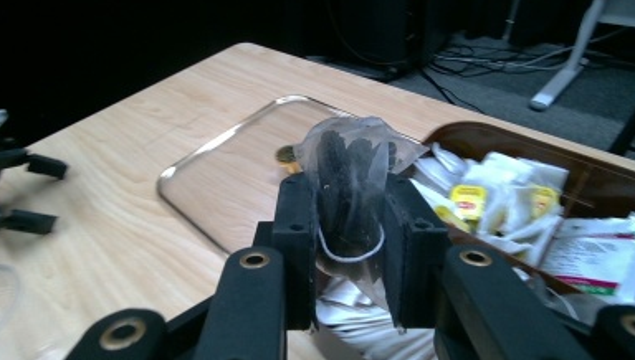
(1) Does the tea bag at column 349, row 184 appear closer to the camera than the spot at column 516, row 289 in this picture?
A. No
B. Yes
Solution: A
